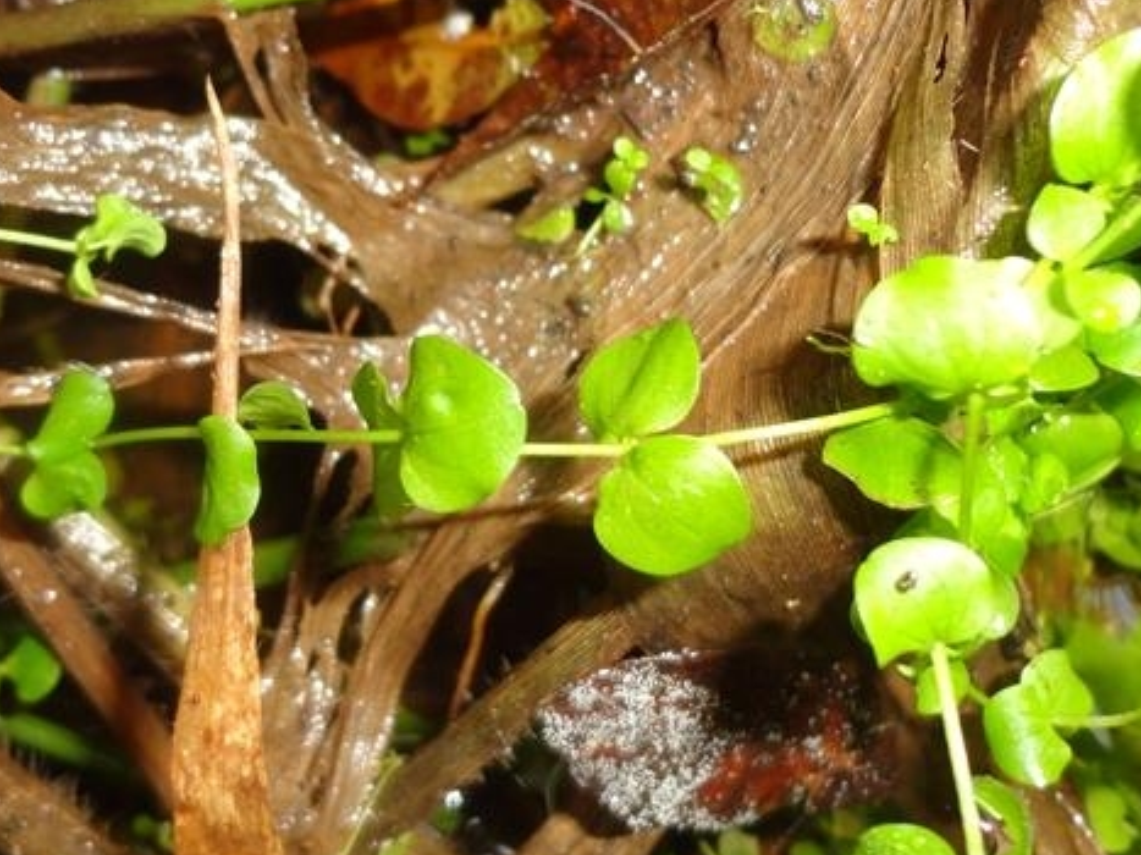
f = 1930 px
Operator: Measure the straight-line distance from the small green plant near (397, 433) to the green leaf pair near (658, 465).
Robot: ~1.6 centimeters.
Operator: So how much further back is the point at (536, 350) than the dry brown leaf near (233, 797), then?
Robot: ~2.5 centimeters.
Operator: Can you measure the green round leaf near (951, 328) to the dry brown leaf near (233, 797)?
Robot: ~5.0 centimeters.
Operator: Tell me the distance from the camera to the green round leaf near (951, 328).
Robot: ~10.1 centimeters.
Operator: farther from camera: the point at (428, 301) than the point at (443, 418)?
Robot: Yes.
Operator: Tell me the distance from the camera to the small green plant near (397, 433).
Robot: ~11.5 centimeters.
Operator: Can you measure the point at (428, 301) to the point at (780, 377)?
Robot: ~2.9 centimeters.
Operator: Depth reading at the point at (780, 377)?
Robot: ~12.7 centimeters.
